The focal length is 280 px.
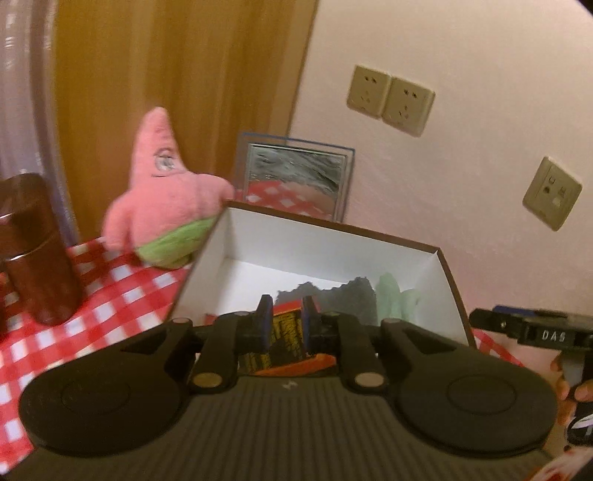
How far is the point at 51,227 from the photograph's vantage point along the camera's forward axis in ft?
0.802

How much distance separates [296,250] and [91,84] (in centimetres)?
41.7

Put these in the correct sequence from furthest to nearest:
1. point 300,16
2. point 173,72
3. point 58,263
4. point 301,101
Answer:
point 301,101 → point 300,16 → point 173,72 → point 58,263

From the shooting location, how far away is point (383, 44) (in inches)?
15.95

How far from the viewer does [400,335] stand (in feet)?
0.266

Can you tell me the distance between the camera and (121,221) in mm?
338

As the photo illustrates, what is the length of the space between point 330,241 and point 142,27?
0.446 meters

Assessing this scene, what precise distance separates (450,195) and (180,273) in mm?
472

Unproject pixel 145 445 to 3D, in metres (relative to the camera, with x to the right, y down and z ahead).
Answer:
(-0.027, 0.040, 0.035)

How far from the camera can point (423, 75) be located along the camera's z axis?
0.379 meters

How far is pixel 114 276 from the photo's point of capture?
0.377 metres

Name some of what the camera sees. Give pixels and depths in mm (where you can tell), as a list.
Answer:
- green cloth [393, 299]: 356 mm
- pink star plush [163, 196]: 358 mm
- red checked cloth [111, 288]: 357 mm
- dark red canister [33, 248]
- grey cloth [326, 296]: 392 mm

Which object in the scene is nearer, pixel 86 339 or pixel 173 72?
pixel 86 339

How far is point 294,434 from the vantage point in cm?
4.3

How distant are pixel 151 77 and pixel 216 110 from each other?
152mm

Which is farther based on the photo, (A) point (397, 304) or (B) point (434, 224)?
(B) point (434, 224)

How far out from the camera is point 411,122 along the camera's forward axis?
16.81 inches

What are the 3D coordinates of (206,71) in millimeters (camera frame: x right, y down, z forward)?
(-145, -288, 411)
